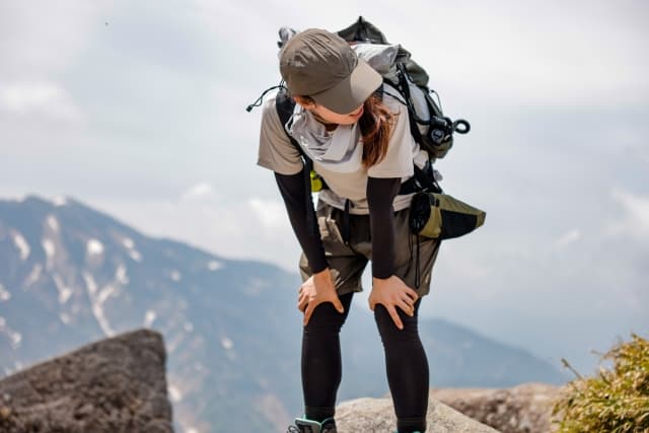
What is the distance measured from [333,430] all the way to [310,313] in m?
0.73

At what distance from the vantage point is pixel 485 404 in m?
8.91

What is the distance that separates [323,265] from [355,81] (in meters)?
1.19

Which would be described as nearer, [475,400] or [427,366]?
[427,366]

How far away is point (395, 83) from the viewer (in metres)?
4.30

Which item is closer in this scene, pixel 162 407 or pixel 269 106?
pixel 269 106

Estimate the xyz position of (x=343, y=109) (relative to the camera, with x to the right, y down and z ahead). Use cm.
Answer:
(9, -54, 384)

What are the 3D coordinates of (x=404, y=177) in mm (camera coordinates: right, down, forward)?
(442, -214, 4262)

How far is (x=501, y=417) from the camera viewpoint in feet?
28.5

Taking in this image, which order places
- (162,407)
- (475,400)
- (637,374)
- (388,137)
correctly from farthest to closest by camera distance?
(162,407), (475,400), (637,374), (388,137)

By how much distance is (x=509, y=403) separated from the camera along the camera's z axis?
8.69 meters

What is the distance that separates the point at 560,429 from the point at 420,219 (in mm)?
2131

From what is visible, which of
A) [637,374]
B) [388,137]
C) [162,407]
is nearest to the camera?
[388,137]

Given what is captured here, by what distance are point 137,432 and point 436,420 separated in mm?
6828

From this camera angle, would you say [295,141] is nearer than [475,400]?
Yes

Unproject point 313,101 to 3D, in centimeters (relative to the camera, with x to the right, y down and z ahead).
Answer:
(-5, -58, 390)

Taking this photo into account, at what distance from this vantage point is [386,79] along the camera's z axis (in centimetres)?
428

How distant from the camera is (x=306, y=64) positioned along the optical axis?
3.75 meters

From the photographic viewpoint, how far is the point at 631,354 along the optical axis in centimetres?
521

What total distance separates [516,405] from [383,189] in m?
5.31

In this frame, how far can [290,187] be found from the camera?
4.47 m

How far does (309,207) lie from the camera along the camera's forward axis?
444cm

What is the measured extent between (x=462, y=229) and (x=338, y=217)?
755 mm
